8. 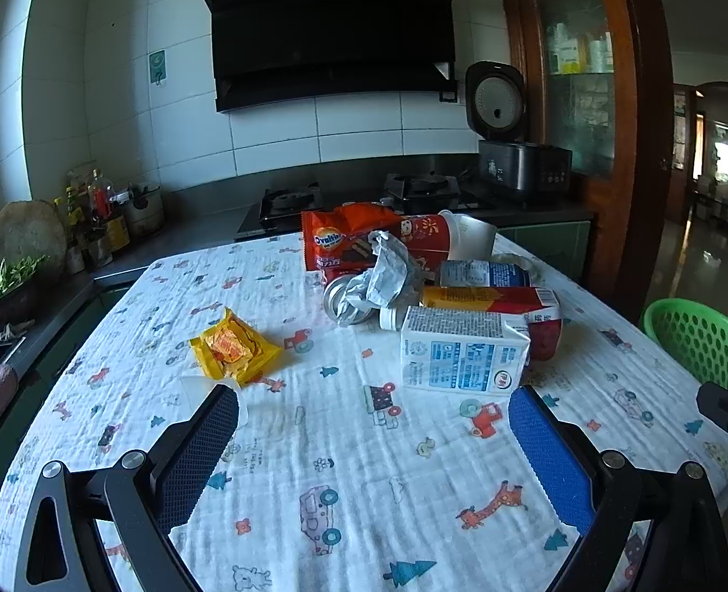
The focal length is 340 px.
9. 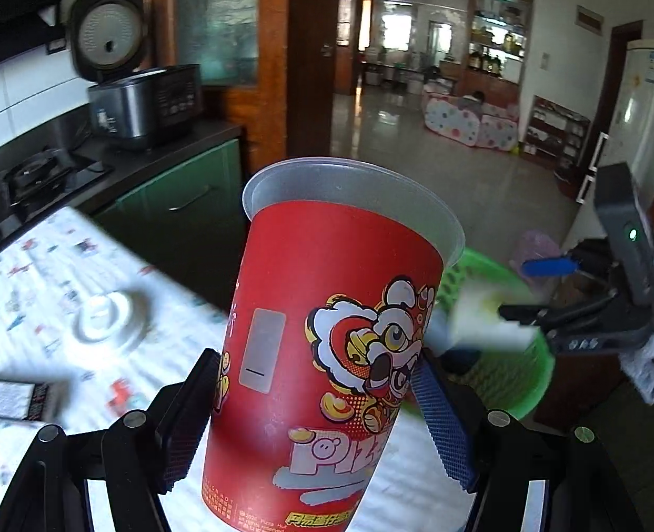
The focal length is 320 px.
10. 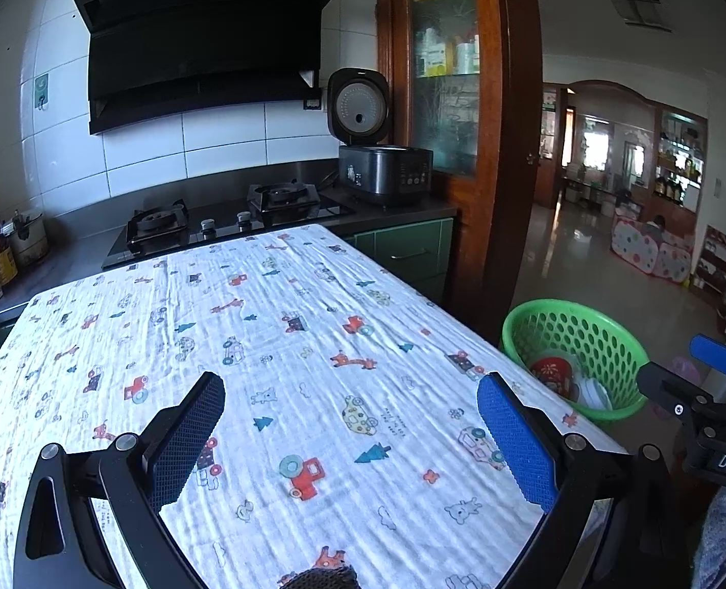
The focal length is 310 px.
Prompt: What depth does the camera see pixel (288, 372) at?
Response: approx. 32.2 cm

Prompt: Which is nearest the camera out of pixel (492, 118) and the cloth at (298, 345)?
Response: the cloth at (298, 345)

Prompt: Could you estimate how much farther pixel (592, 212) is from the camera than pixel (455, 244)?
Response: approx. 294.3 cm

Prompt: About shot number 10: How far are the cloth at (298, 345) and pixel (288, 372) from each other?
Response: approx. 4.5 cm

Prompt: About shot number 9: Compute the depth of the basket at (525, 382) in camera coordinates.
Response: approx. 29.4 cm

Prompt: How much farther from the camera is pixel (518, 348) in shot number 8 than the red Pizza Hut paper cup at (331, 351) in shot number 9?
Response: 16.0 cm

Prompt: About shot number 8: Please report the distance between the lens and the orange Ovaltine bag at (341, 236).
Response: approx. 34.0 cm

